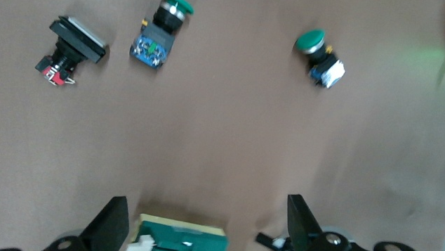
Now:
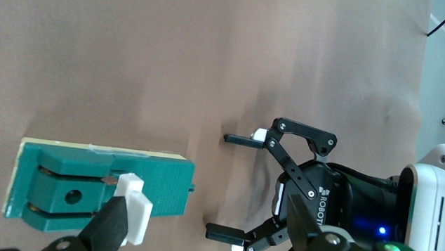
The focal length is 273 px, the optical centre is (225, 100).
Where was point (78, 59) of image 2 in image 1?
[174, 173]
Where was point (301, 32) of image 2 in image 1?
[330, 148]
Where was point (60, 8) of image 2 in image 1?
[170, 147]
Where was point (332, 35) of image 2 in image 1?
[360, 148]
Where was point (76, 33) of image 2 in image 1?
[175, 160]
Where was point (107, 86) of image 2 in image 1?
[187, 187]
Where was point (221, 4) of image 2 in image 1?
[267, 135]
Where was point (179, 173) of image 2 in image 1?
[218, 246]
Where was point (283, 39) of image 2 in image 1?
[313, 154]
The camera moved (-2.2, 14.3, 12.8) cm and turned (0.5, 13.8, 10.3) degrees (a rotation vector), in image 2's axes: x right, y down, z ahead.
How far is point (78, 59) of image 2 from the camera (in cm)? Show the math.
Match in image 1: (174, 173)
Lens distortion: small
With the camera's turn undone = (174, 173) rotated by (-0.5, -13.8, -10.3) degrees = (117, 196)
Disparity in y = 196 − 59 = 137 px
Pixels from centre = 196 − 100 = 96 px
Depth = (focal length × move down − pixels from centre × move ahead) ÷ disparity = (273 × 14.3 − 96 × 12.8) ÷ 137 = (3903.9 − 1228.8) ÷ 137 = 2675.1 ÷ 137 = 19.5 cm
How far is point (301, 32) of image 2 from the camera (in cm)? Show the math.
Match in image 1: (330, 148)
Lens distortion: small
With the camera's turn undone = (330, 148) rotated by (-0.5, -13.8, -10.3) degrees = (267, 135)
Disparity in y = 135 − 32 = 103 px
Pixels from centre = 135 − 100 = 35 px
Depth = (focal length × move down − pixels from centre × move ahead) ÷ disparity = (273 × 14.3 − 35 × 12.8) ÷ 103 = (3903.9 − 448) ÷ 103 = 3455.9 ÷ 103 = 33.6 cm
